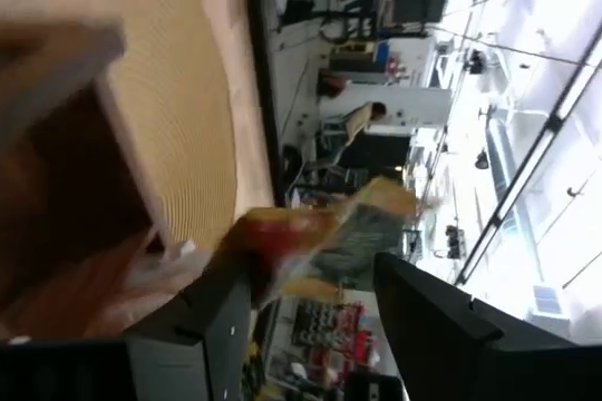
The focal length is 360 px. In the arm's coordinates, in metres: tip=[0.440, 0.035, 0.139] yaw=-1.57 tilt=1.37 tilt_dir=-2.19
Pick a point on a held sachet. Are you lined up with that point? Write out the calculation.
Held sachet: pixel (314, 241)
Where the gripper would land if lowered straight down: (318, 267)
Error right in the picture ~ 0.001 m
Error up in the picture ~ 0.013 m
Picture right, in the arm's axes = (cos(yaw), sin(yaw)) = (cos(-1.57), sin(-1.57)) = (0.001, -1.000)
Picture up, in the arm's axes = (-sin(yaw), cos(yaw)) = (1.000, 0.001)
Move = error right * picture right + error up * picture up = 0.001 * (0.001, -1.000) + 0.013 * (1.000, 0.001) = (0.013, -0.001) m
Target = tip + move = (0.440, 0.035) + (0.013, -0.001) = (0.453, 0.034) m
Length of the move = sqrt(0.013**2 + (-0.001)**2) = 0.013 m
Lined up (within 0.02 m)? 0.013 < 0.02, so yes
